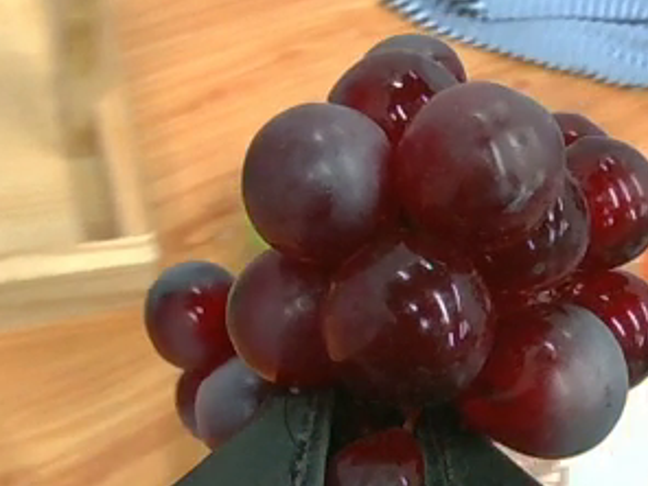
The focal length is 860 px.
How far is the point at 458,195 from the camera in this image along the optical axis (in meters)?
0.10

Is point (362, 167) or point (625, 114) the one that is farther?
point (625, 114)

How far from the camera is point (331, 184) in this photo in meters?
0.10

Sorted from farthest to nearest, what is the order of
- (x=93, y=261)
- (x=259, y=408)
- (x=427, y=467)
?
(x=93, y=261) → (x=259, y=408) → (x=427, y=467)

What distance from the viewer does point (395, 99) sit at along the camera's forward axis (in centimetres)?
11.9

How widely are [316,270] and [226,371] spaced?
0.03 m

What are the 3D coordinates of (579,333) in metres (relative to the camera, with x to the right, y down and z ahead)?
(0.033, 0.012, 0.109)

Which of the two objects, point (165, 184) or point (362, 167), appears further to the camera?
point (165, 184)

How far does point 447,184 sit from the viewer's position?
0.10 m

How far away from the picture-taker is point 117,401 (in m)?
0.45

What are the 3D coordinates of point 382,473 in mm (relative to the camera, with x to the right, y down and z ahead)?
(7, 26, 97)

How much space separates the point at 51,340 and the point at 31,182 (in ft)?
0.31

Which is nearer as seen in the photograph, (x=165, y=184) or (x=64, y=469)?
(x=64, y=469)

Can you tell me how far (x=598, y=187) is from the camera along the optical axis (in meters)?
0.13

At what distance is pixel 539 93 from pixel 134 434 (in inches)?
14.91

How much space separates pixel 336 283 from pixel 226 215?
41.7cm

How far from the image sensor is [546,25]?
64.1cm

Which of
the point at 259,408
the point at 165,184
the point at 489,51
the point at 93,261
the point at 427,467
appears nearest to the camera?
the point at 427,467

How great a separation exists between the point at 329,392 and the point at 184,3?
1.664ft

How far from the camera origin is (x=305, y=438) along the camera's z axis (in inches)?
4.02

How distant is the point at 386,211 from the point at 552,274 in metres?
0.03

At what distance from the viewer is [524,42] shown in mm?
633

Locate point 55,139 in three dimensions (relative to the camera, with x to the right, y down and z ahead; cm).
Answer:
(-15.5, -6.0, 50.9)
